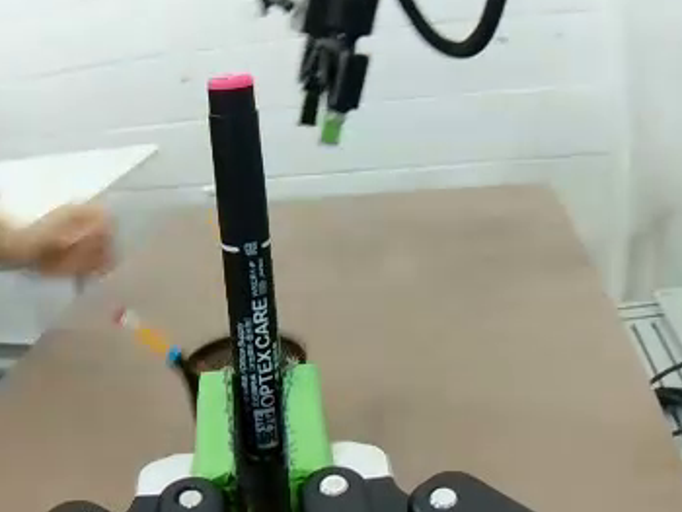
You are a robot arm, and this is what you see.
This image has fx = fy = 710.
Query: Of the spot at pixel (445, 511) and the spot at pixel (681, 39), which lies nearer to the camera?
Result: the spot at pixel (445, 511)
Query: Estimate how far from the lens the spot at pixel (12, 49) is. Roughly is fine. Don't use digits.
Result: one hundred eighty-eight centimetres
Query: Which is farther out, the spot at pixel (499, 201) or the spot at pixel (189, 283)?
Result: the spot at pixel (499, 201)
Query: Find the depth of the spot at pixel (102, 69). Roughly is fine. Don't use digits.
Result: one hundred eighty-eight centimetres
